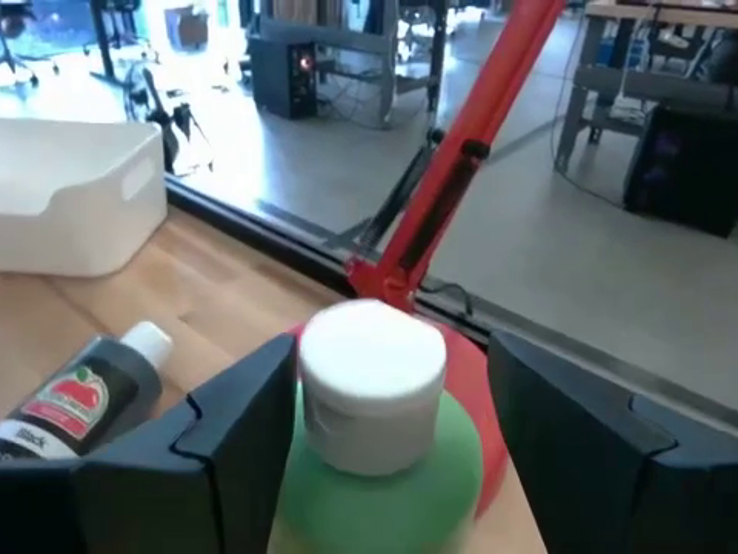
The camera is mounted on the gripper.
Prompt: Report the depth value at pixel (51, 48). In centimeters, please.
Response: roughly 400.0 cm

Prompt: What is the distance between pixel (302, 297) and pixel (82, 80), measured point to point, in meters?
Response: roughly 4.513 m

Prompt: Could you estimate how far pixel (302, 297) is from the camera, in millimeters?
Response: roughly 370 mm

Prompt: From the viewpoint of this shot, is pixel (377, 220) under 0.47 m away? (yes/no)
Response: yes

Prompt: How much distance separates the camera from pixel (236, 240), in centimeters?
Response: roughly 43.5 cm

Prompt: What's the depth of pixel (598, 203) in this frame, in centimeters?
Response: roughly 241.8 cm

